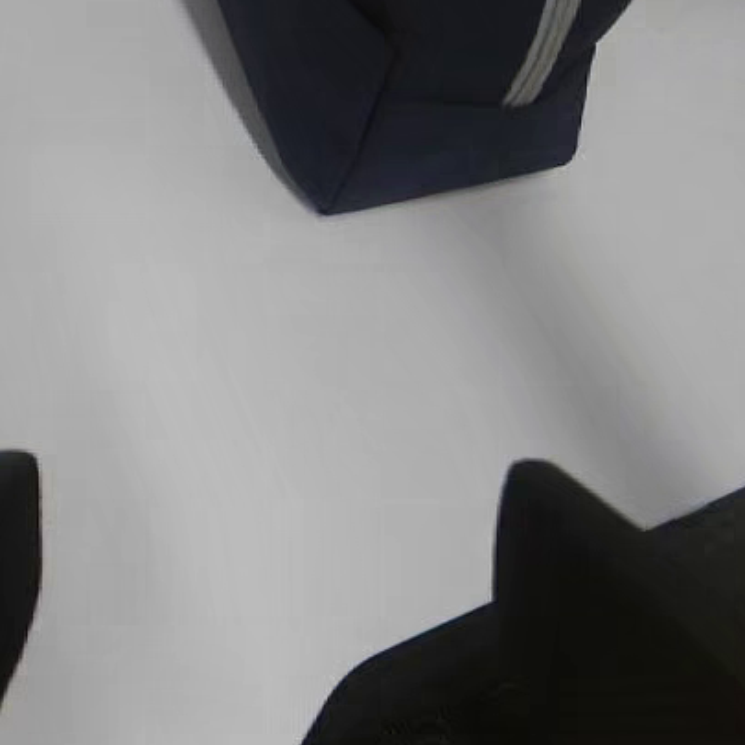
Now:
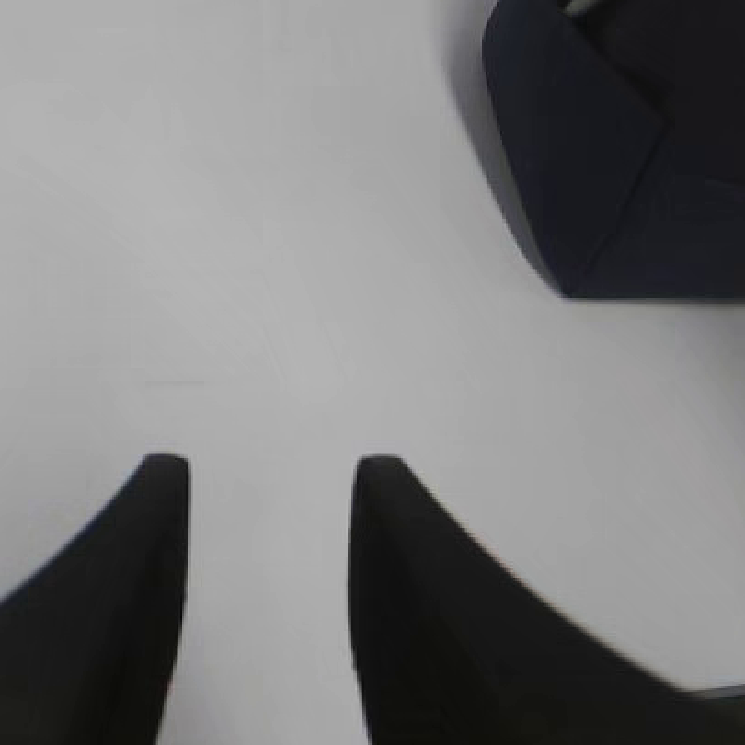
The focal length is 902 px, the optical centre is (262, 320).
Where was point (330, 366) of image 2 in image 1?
[89, 357]
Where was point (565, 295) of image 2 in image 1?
[319, 212]
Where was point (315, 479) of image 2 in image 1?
[96, 495]
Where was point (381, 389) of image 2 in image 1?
[149, 370]
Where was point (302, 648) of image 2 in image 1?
[115, 686]
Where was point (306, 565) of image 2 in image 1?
[103, 595]
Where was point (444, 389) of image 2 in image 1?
[213, 354]
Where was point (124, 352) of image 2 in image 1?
out of view
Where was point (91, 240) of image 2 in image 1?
out of view
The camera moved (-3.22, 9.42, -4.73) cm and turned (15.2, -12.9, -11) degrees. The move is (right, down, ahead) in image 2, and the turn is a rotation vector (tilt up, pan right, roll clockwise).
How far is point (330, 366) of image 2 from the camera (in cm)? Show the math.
Match in image 1: (89, 357)
Lens distortion: small
Corrected for the turn = (89, 357) rotated by (-15.2, 12.9, 11) degrees = (264, 586)
Parallax in y = 586 - 366 = 220 px
Pixels from centre = 586 - 320 = 266 px
Depth = (focal length * move down - pixels from centre * move ahead) / parallax = (902 * 9.42 - 266 * (-4.73)) / 220 = (8496.84 - (-1258.18)) / 220 = 9755.02 / 220 = 44.3 cm
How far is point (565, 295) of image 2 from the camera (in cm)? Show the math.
Match in image 1: (319, 212)
Lens distortion: small
Corrected for the turn = (319, 212) rotated by (-15.2, 12.9, 11) degrees = (527, 487)
Parallax in y = 487 - 295 = 192 px
Pixels from centre = 487 - 320 = 167 px
Depth = (focal length * move down - pixels from centre * move ahead) / parallax = (902 * 9.42 - 167 * (-4.73)) / 192 = (8496.84 - (-789.91)) / 192 = 9286.75 / 192 = 48.4 cm
